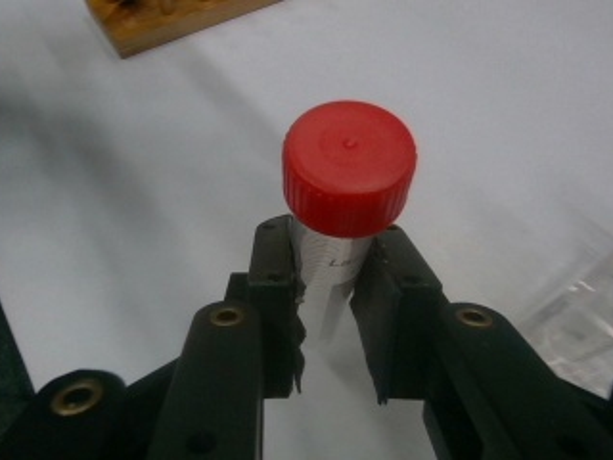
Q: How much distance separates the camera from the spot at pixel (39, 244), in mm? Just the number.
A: 209
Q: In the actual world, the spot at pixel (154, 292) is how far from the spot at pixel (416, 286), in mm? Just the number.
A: 160
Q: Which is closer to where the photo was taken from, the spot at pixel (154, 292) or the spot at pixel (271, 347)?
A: spot at pixel (271, 347)
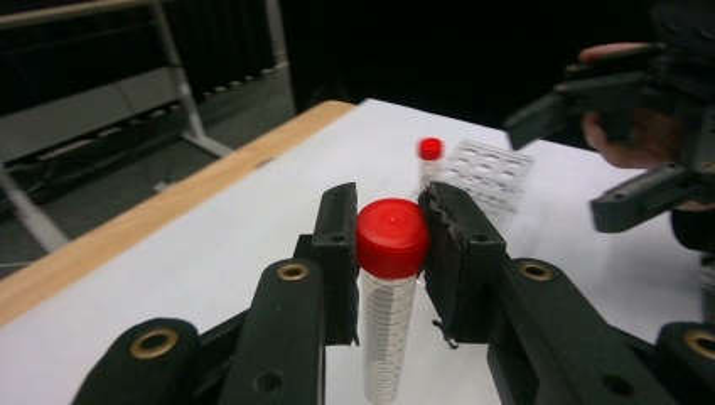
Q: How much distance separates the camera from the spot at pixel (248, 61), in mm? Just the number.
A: 2432
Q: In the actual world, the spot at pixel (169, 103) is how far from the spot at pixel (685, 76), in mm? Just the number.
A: 2318
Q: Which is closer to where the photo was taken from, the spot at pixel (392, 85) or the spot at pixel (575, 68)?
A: spot at pixel (575, 68)
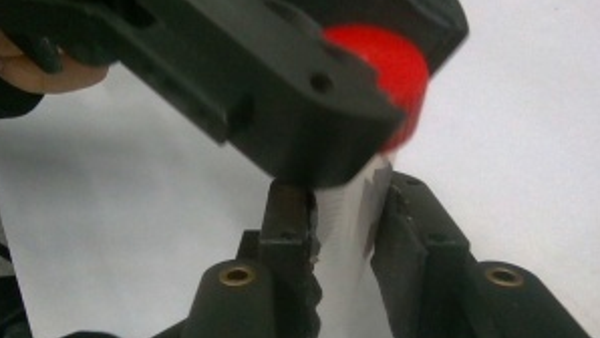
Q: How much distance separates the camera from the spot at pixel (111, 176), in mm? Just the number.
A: 263
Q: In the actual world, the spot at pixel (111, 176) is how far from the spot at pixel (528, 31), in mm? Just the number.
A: 314
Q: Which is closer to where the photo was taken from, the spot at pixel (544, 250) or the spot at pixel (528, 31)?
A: spot at pixel (544, 250)
